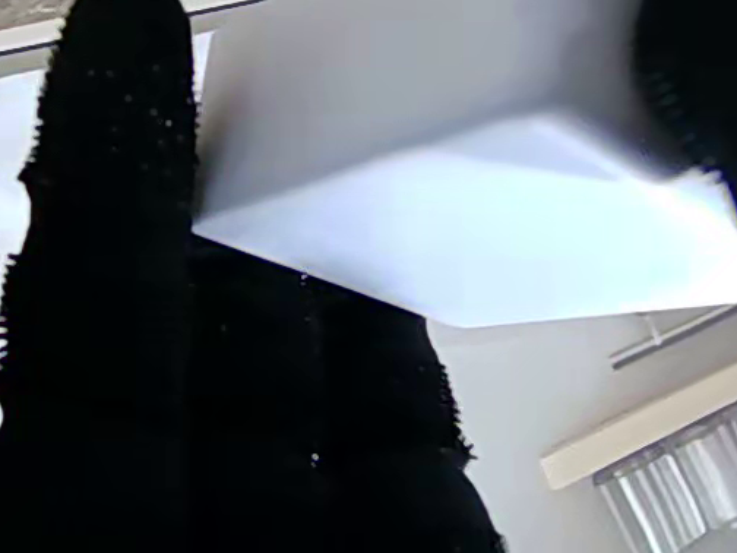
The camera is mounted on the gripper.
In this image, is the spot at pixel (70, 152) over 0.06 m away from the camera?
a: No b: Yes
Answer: b
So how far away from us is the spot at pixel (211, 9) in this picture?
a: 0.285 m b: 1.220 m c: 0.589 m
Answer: c
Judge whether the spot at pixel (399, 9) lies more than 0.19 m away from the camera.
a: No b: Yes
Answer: a
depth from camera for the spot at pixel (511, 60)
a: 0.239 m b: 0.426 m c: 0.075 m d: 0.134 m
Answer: c
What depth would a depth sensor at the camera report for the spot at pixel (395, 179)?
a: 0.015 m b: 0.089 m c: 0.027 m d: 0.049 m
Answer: b
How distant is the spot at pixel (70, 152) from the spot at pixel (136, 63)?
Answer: 0.014 m
